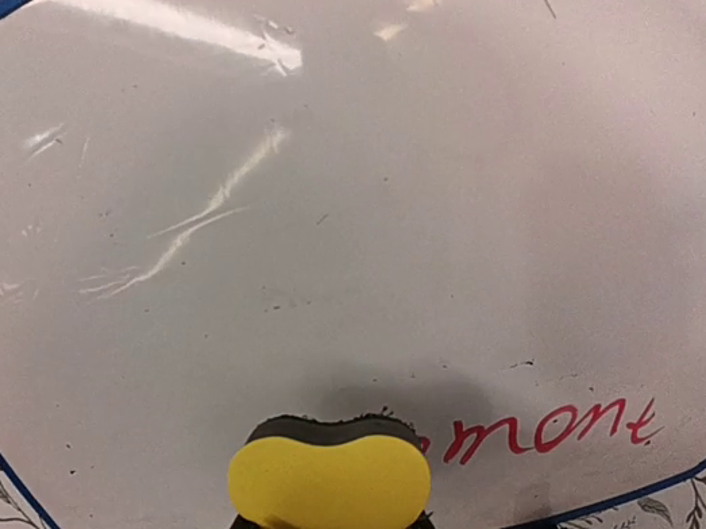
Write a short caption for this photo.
Wiping writing off a whiteboard
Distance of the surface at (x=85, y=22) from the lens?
~81 millimetres
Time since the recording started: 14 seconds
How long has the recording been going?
14 seconds
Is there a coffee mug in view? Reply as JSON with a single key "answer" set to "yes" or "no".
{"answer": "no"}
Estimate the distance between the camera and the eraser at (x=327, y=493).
~77 millimetres
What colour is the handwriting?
Red
